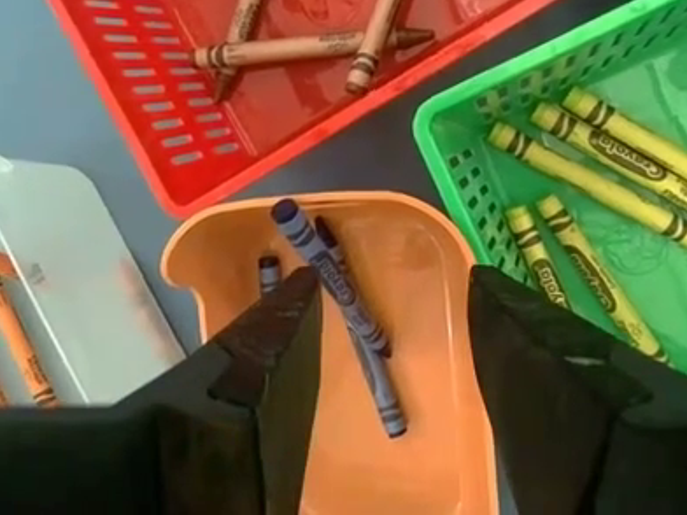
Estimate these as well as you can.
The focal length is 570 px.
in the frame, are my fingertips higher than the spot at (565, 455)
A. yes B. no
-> A
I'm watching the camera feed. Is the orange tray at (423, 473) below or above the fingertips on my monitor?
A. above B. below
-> B
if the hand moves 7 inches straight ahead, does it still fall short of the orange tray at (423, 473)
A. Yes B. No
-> B
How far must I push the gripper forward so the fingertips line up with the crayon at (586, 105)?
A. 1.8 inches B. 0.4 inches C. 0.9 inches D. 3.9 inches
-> D
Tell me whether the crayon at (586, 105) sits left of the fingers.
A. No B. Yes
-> A
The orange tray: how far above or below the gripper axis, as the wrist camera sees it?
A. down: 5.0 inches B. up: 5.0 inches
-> A
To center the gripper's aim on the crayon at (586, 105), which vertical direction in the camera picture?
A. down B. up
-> B
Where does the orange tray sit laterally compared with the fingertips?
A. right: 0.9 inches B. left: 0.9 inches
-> A
